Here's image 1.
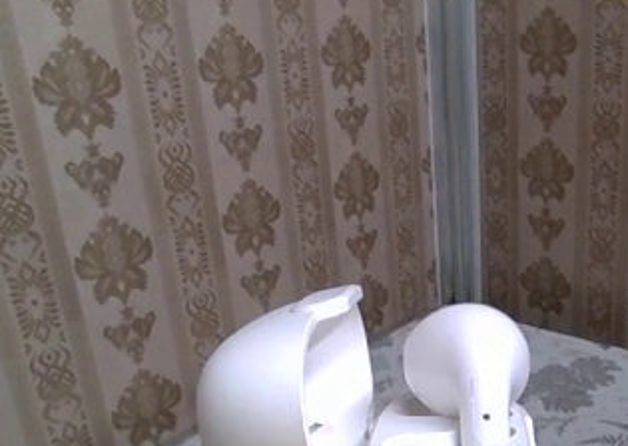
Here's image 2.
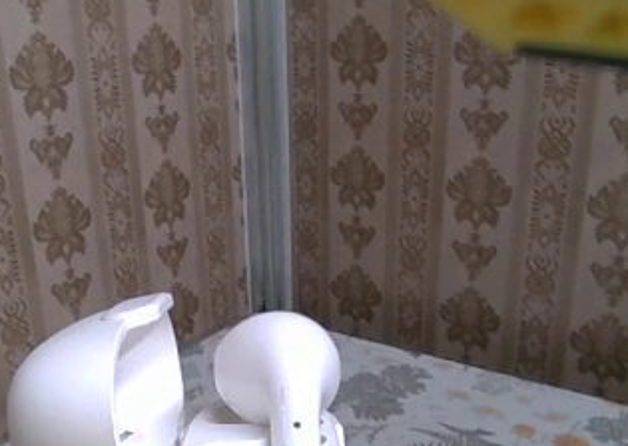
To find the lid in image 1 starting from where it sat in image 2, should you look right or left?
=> Right
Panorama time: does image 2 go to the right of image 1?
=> Yes
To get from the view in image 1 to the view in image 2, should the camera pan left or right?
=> Right
